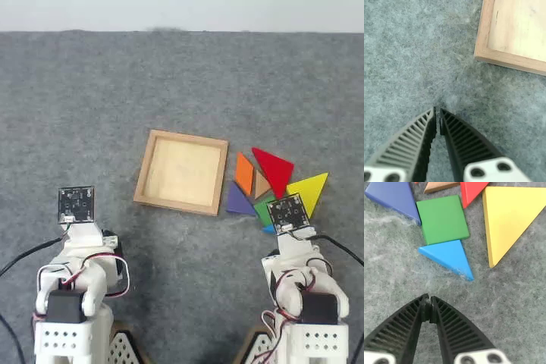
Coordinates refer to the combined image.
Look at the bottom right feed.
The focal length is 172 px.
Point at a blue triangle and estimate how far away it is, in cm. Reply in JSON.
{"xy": [449, 257], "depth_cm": 12.9}
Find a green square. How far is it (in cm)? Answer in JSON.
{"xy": [443, 218], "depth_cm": 13.2}
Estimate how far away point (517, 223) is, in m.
0.143
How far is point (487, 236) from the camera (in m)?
0.143
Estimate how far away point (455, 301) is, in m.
0.135
